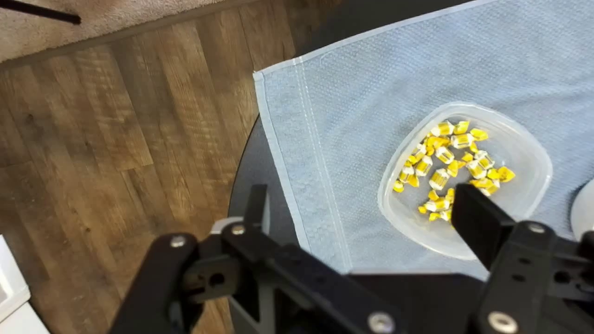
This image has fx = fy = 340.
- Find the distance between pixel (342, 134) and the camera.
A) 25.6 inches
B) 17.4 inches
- B
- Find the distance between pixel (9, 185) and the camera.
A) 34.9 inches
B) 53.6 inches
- B
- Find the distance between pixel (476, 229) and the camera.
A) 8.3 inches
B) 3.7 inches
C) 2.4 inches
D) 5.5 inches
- D
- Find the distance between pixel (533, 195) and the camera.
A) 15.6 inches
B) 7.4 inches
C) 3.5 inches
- A
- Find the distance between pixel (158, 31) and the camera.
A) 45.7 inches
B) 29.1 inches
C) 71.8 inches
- A
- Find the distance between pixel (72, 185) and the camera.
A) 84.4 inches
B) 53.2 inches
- B
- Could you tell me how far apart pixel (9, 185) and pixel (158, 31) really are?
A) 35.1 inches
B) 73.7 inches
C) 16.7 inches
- A
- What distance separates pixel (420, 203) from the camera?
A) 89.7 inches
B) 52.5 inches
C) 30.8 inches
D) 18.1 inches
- D
